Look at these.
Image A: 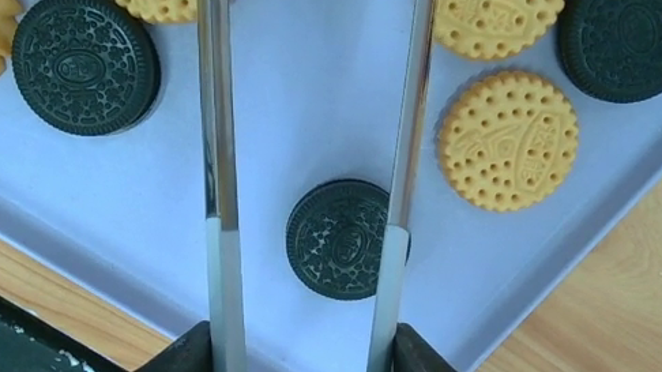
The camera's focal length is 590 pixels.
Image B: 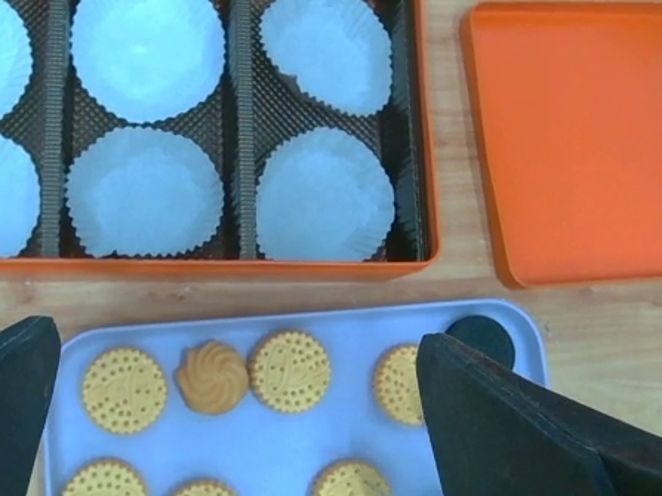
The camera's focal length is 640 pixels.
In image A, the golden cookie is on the right.
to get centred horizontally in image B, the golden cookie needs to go right.
